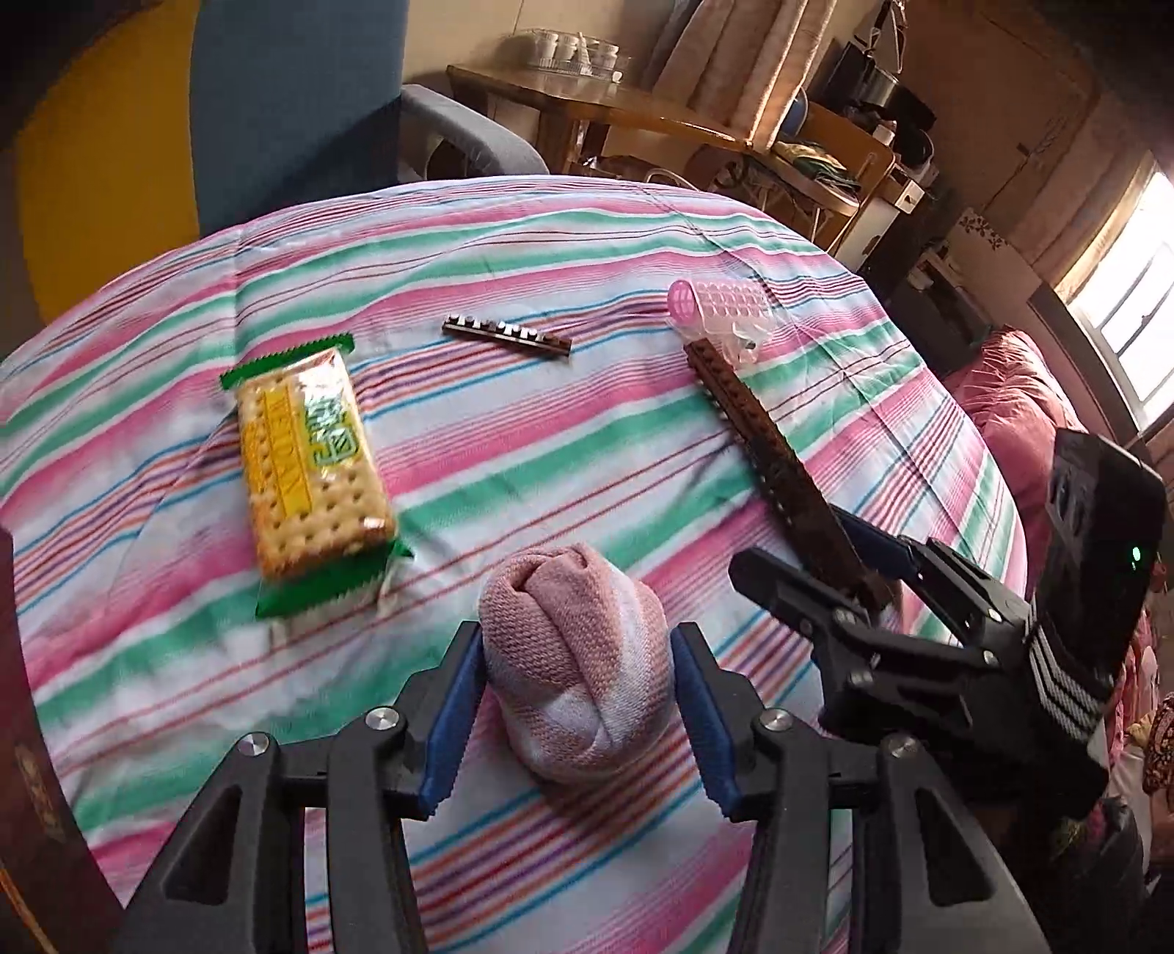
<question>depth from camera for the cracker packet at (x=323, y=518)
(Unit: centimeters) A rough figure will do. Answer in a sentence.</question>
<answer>The depth of the cracker packet at (x=323, y=518) is 12 cm.</answer>
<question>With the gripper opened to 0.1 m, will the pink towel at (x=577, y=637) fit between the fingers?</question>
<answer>Yes.</answer>
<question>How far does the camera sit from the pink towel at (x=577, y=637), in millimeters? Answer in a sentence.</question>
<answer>In this image, the depth of the pink towel at (x=577, y=637) is roughly 105 mm.</answer>
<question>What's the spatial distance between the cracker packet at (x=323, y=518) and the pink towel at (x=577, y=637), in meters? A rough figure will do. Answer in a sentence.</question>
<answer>The pink towel at (x=577, y=637) lies at a distance from the cracker packet at (x=323, y=518) of about 0.08 m.</answer>
